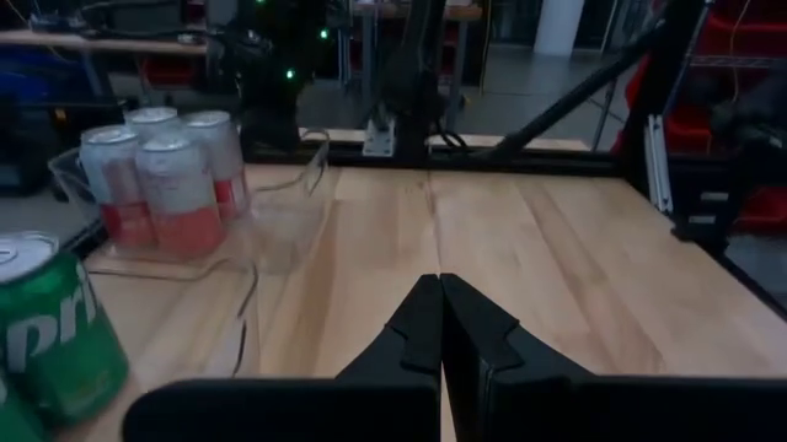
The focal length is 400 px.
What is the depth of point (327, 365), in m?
0.326
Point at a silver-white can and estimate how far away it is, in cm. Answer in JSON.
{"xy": [151, 122], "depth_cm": 43.8}
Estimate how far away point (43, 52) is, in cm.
263.5
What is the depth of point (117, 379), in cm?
29.3
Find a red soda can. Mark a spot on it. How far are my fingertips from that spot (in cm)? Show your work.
Where the fingertips would meet: at (433, 294), depth ≈ 11.0 cm
Red soda can: at (111, 141), depth ≈ 41.3 cm
Ahead = object depth − fingertip depth = 41.3 − 11.0 = 30.3 cm
Right of the fingertips ≈ -30.9 cm
Down from the fingertips ≈ -10.6 cm
Total distance = √(ahead² + right² + down²) = √(30.3² + (-30.9)² + (-10.6)²) = 44.6 cm
